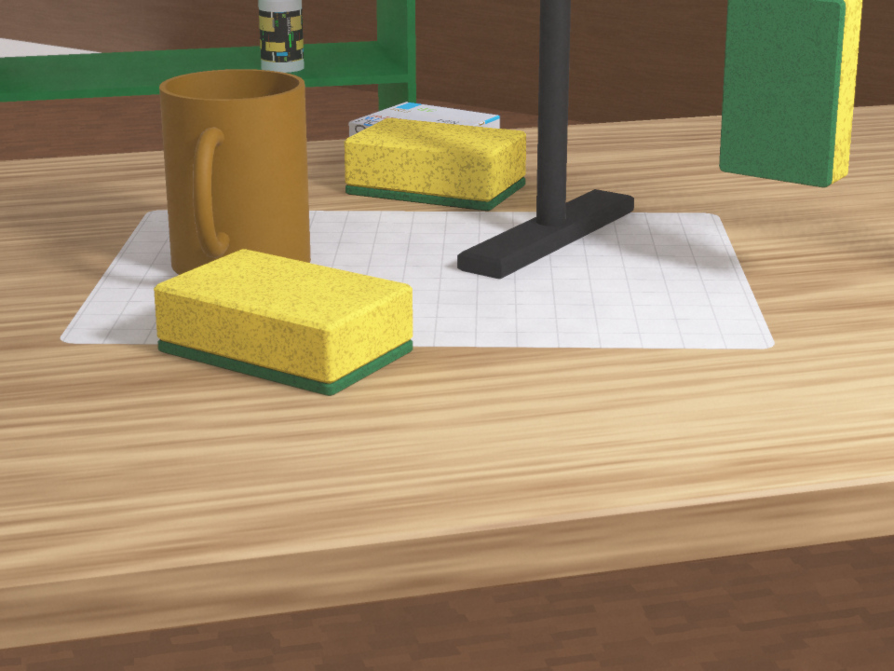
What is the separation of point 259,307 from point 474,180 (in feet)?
0.986

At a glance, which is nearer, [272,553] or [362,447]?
[272,553]

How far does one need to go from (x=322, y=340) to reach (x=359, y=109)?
158.74 inches

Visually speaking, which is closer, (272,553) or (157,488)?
(272,553)

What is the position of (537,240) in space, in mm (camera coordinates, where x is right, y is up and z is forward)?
(53, 56, 950)

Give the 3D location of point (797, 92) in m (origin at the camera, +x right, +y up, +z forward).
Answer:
(0.183, 0.126, 0.842)

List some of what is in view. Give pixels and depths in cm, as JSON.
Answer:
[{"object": "mug", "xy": [235, 165], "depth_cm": 89.1}]

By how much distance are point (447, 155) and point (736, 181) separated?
0.211 metres

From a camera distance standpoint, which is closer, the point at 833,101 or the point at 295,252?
the point at 833,101

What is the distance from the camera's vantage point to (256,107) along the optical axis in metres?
0.883

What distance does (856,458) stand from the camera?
70.2cm

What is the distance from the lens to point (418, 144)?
3.469 ft

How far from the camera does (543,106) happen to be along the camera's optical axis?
0.953 m

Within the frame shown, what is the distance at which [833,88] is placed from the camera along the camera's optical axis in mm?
830

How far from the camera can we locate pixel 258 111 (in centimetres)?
88.4

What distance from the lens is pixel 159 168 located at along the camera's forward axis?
45.25 inches

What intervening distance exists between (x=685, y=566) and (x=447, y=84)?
2811mm

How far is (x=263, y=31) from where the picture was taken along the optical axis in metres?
2.360
